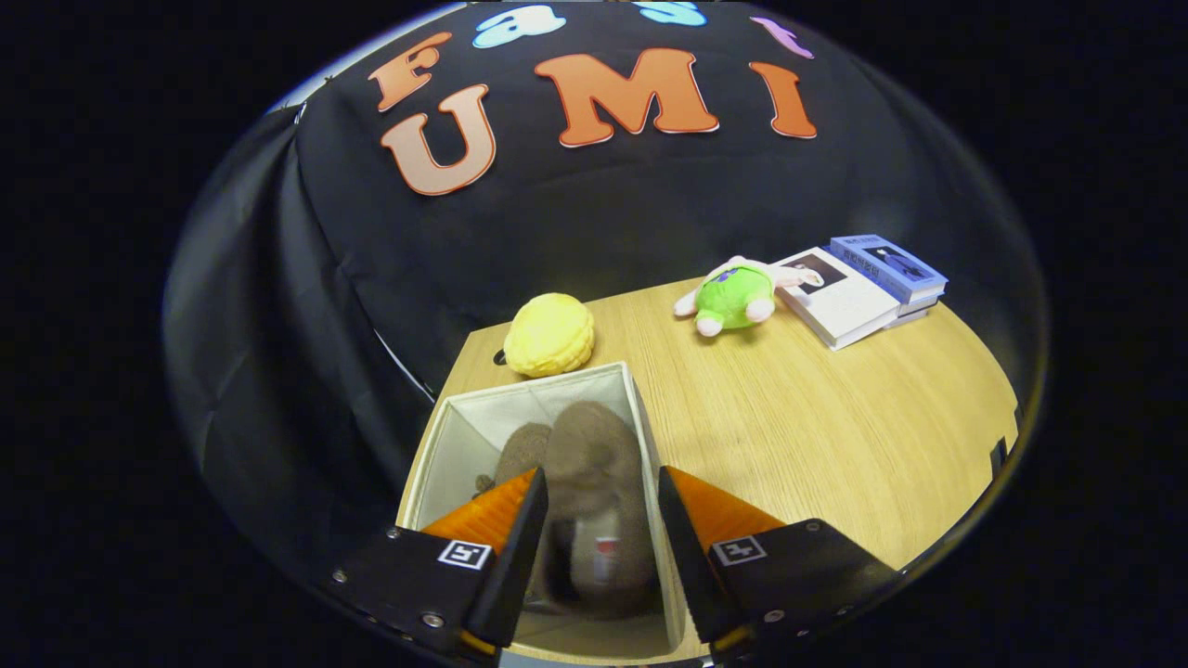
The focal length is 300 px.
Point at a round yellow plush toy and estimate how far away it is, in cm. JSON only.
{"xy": [550, 337], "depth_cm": 46.7}
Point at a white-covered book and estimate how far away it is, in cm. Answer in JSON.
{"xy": [843, 304], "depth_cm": 40.3}
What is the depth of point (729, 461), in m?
0.311
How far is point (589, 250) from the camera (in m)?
0.705
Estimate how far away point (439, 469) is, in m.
0.235
